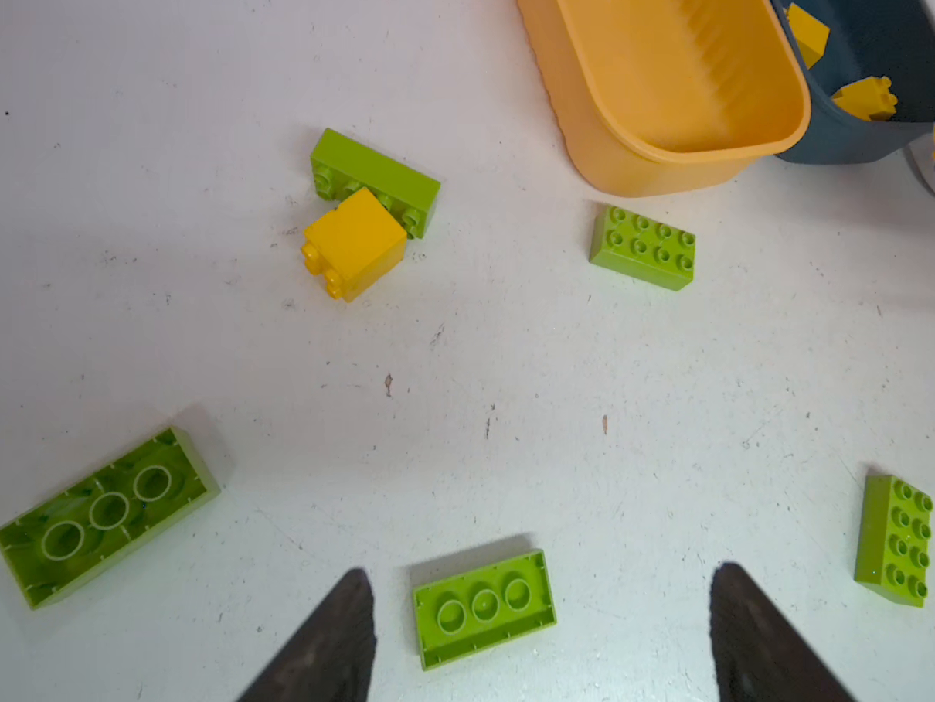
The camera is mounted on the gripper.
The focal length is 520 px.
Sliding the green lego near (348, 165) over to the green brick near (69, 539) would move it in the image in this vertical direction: down.
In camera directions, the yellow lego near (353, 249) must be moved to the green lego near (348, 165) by 0.7 centimetres left, 4.1 centimetres up and 1.3 centimetres forward.
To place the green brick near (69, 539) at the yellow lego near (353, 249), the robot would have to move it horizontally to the right in the image.
